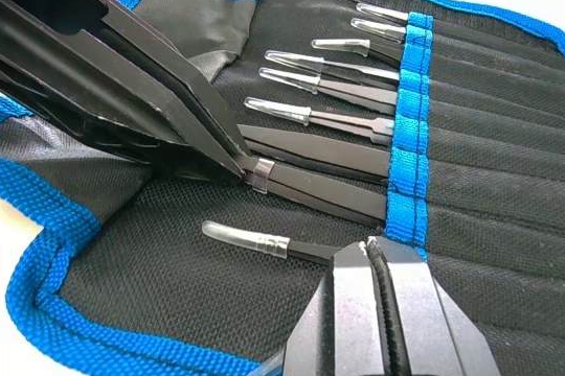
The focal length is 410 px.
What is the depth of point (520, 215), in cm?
13.4
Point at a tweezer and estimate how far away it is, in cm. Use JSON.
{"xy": [378, 128], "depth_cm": 15.7}
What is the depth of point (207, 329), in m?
0.100
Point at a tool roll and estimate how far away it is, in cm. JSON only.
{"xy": [529, 211], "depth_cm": 13.6}
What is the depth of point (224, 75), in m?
0.171
